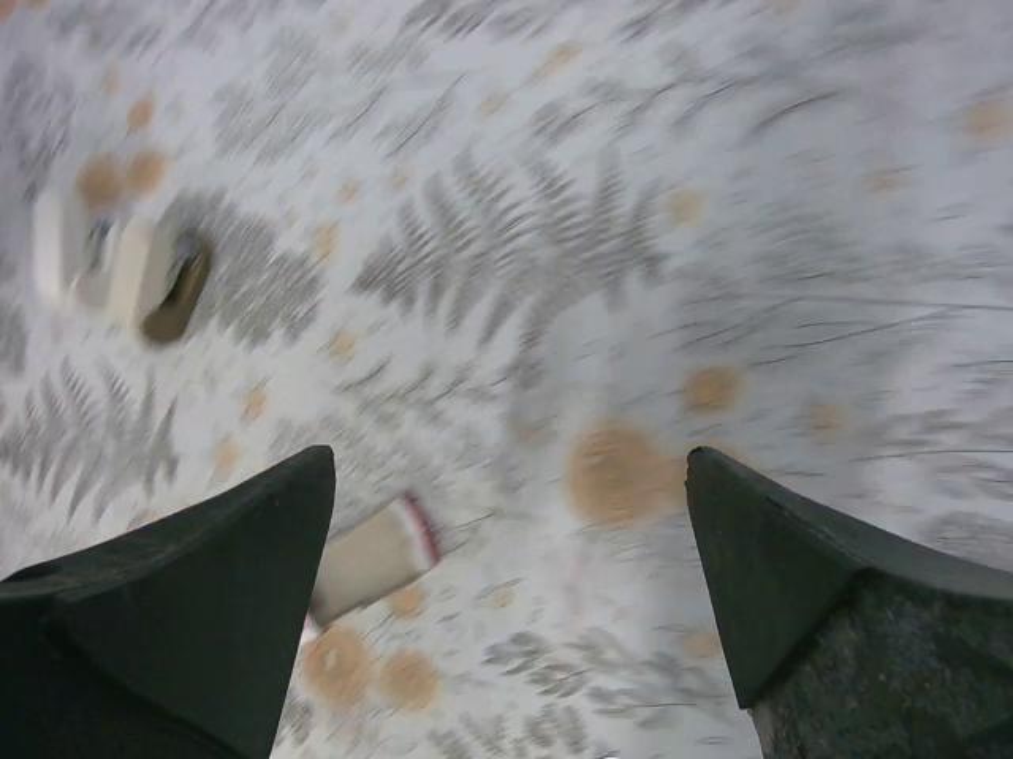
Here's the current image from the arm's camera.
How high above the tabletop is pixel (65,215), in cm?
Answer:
4
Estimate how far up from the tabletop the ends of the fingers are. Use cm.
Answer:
13
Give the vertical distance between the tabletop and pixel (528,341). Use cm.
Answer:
0
